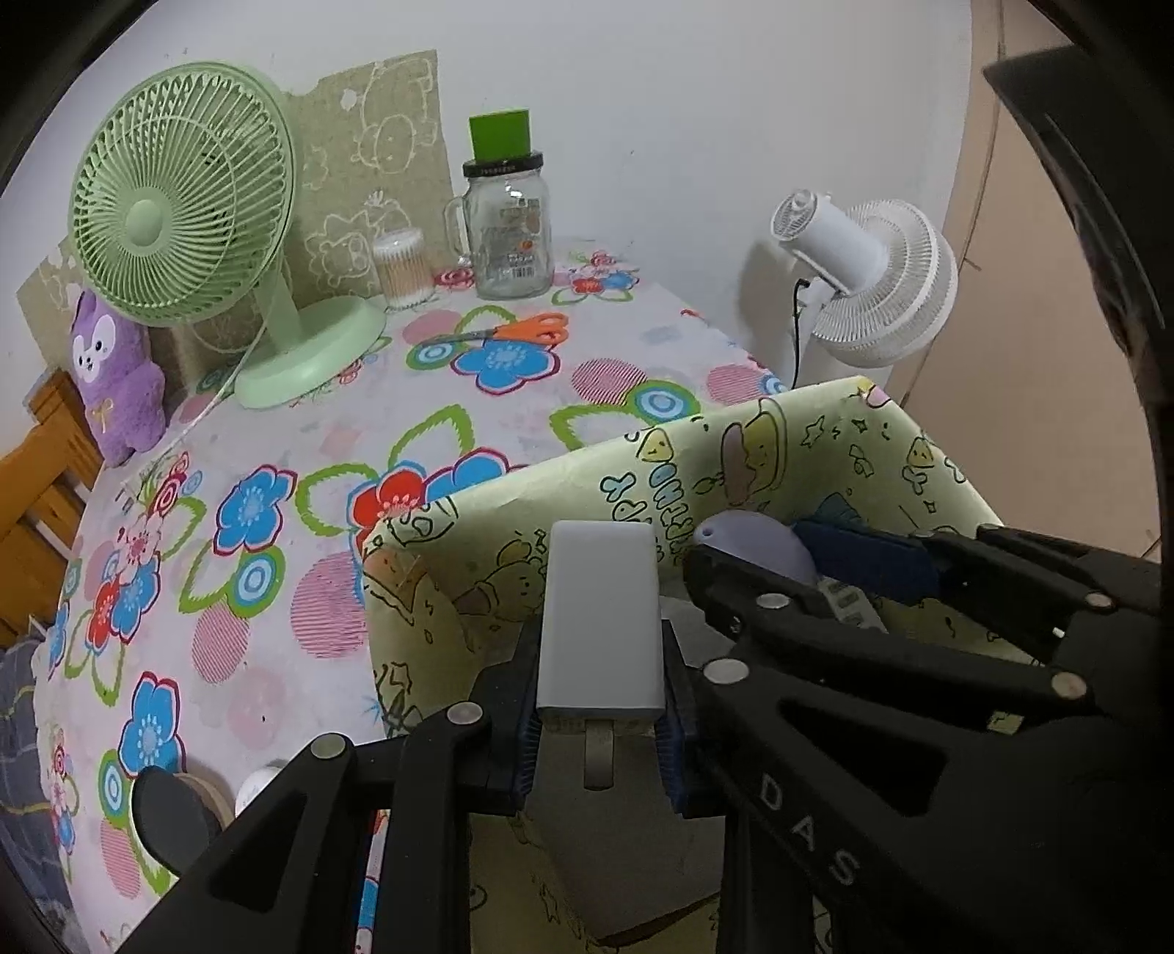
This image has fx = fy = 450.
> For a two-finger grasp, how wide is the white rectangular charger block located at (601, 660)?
0.024 metres.
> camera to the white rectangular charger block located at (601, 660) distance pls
0.087 metres.
